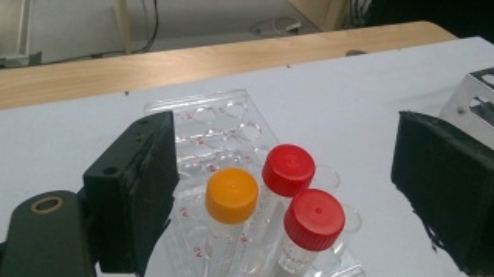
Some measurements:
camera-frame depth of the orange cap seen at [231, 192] roughly 13.1 cm
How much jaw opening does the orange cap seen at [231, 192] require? roughly 1.9 cm
